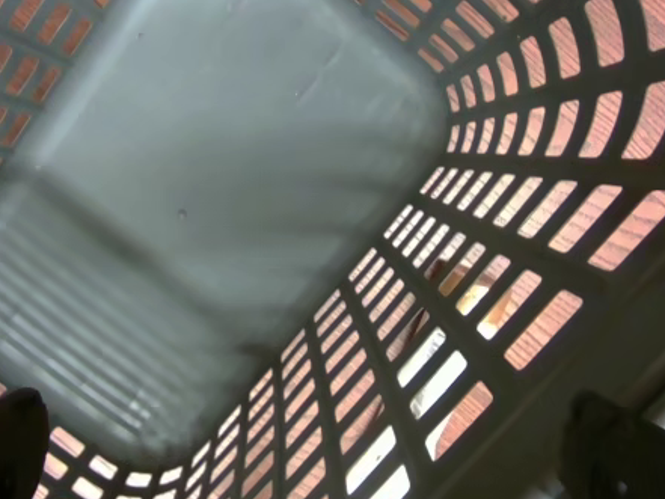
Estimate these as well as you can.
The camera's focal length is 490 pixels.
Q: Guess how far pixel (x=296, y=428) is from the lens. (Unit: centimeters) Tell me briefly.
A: Roughly 24.8cm.
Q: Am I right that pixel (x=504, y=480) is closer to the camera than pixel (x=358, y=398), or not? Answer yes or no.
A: yes
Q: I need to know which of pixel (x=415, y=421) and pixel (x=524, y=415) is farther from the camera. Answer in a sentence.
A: It would be pixel (x=415, y=421).
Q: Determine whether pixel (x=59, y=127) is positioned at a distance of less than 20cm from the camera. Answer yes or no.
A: no
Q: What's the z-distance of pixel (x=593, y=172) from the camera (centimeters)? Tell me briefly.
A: Looks like 17.5cm.
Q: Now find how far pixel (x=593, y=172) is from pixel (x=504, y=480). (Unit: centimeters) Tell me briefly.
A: About 11.0cm apart.
